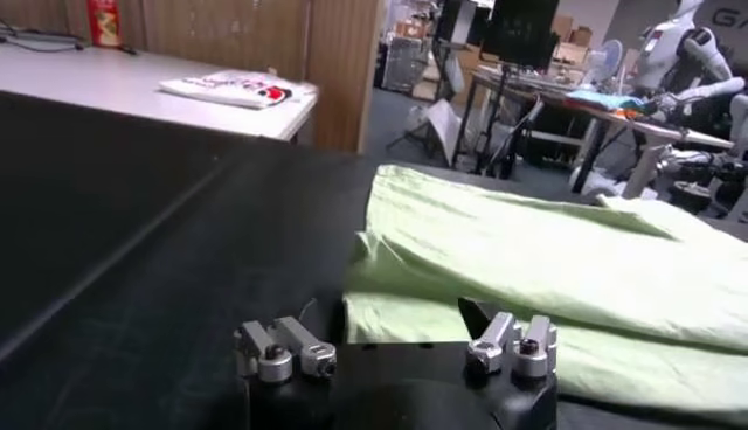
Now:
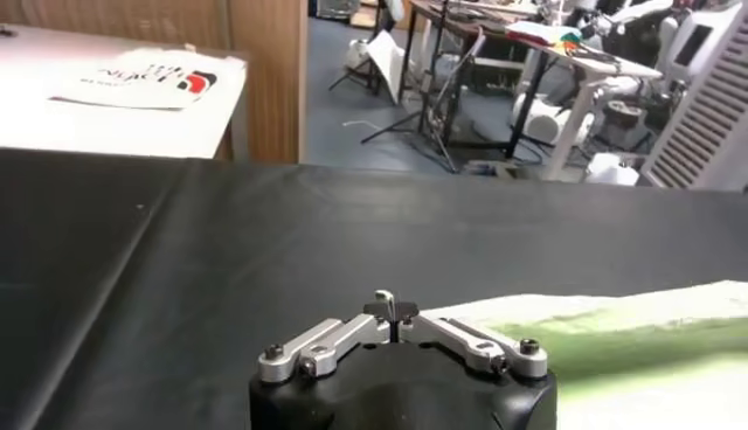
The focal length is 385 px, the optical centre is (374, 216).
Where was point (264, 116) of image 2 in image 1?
[327, 142]
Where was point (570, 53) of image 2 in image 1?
[631, 118]
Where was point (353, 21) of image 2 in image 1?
[415, 93]
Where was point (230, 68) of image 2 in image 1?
[304, 88]
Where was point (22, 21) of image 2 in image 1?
[143, 48]
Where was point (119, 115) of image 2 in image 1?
[208, 106]
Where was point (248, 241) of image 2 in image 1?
[305, 192]
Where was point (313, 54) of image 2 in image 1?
[376, 117]
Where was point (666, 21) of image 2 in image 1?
[737, 97]
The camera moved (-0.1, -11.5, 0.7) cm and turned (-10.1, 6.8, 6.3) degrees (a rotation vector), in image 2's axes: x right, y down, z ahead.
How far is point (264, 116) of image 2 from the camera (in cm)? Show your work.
In image 1: (327, 142)
Lens distortion: small
Without the rotation = (327, 142) rotated by (10.1, -6.8, -6.3) degrees = (264, 75)
Disparity in y = 75 - 116 = -41 px
Pixels from centre = 75 - 216 = -141 px
Depth = (focal length * move down - pixels from centre * move ahead) / disparity = (385 * (-11.5) - (-141) * 0.7) / (-41) = (-4427.5 - (-98.7)) / (-41) = -4328.8 / (-41) = 105.6 cm
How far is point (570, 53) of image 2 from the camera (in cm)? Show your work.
In image 1: (631, 118)
Lens distortion: small
Without the rotation = (631, 118) rotated by (10.1, -6.8, -6.3) degrees = (568, 25)
Disparity in y = 25 - 53 = -28 px
Pixels from centre = 25 - 216 = -191 px
Depth = (focal length * move down - pixels from centre * move ahead) / disparity = (385 * (-11.5) - (-191) * 0.7) / (-28) = (-4427.5 - (-133.7)) / (-28) = -4293.8 / (-28) = 153.3 cm
